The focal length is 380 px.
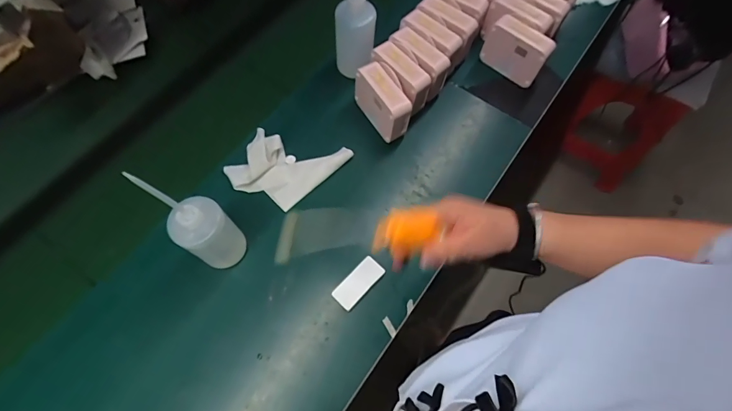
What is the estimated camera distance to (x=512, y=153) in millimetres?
751

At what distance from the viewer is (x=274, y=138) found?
2.326 feet

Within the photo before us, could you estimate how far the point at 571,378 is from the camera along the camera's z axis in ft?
0.76

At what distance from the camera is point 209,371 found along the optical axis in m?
0.65

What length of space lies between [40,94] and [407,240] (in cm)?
81.7

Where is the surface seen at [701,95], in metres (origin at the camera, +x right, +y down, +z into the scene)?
(0.907, -0.299, 1.037)

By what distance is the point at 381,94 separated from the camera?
0.67m

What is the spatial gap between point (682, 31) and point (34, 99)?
1.39 meters

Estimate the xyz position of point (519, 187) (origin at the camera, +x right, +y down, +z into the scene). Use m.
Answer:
(0.592, -0.068, 1.475)

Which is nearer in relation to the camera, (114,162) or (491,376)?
(491,376)

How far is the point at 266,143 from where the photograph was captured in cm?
71.5

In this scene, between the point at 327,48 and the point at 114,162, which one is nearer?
the point at 327,48

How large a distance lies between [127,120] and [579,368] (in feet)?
3.13

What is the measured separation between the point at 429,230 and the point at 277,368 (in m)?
0.36

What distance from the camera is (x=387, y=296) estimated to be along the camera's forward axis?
659 mm

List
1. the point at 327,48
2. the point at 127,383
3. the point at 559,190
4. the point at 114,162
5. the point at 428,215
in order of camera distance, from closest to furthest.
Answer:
the point at 428,215
the point at 127,383
the point at 327,48
the point at 114,162
the point at 559,190

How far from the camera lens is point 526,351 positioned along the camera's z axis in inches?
10.76

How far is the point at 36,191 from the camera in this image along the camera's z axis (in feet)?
2.72

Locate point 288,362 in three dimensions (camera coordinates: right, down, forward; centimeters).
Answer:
(-12.1, 24.3, 59.3)

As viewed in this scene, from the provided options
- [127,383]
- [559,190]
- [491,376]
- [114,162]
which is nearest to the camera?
[491,376]

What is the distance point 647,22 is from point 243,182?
1005mm

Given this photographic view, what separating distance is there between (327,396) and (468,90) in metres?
0.64
